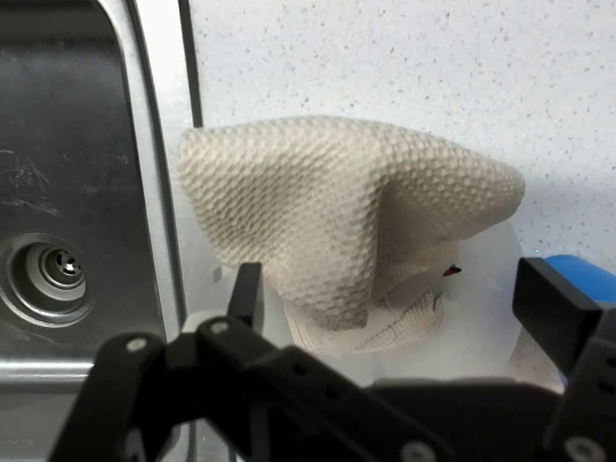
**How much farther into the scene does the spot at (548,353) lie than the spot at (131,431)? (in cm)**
~5.8 cm

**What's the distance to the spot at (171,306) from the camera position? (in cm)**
~41.1 cm

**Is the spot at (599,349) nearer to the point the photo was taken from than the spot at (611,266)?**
yes

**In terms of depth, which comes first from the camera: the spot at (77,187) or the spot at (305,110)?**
the spot at (305,110)

